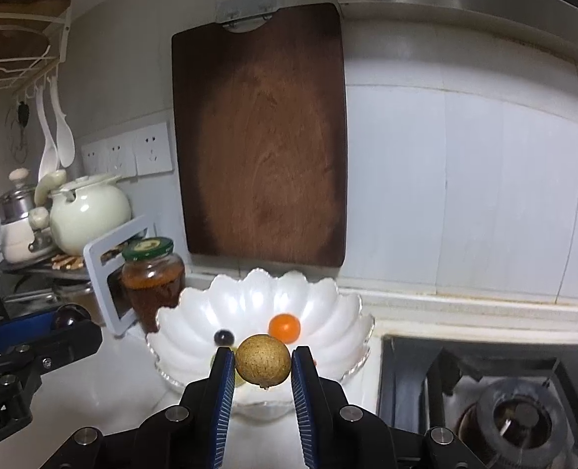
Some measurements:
Prompt: In this picture, how far from the camera is point [239, 356]?
Response: Approximately 11.2 centimetres.

Prompt: In this picture, how far from the camera is point [493, 229]?
Response: Approximately 39.0 centimetres.

Prompt: In this picture, how far from the camera is point [366, 221]?
Response: Approximately 44.6 centimetres.

Prompt: In this picture, how far from the camera is point [192, 419]?
Response: Approximately 6.8 centimetres.

Prompt: In this picture, how far from the camera is point [16, 355]?
Response: Approximately 7.8 centimetres.

Prompt: In this picture, how far from the camera is point [416, 332]?
Response: Approximately 42.4 centimetres.

